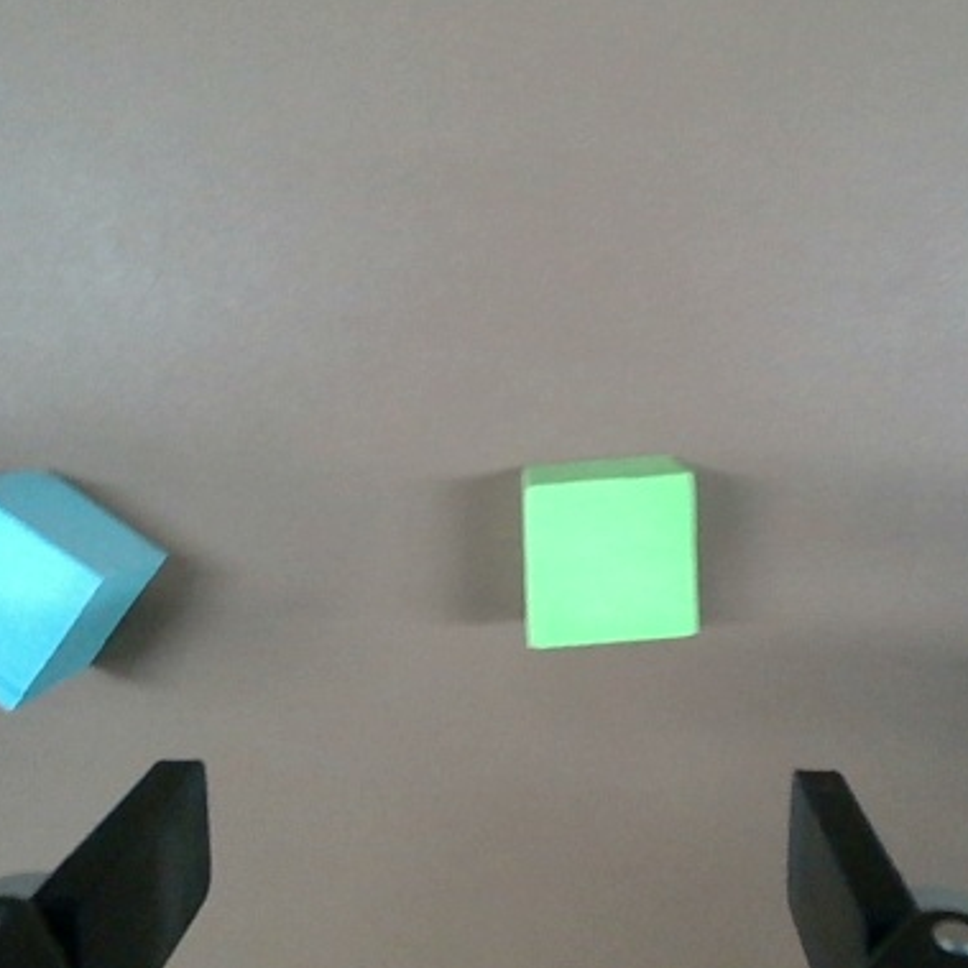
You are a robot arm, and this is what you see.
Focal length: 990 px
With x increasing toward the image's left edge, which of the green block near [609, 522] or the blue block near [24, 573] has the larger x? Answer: the blue block
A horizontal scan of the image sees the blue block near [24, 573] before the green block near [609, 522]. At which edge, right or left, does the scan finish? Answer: right
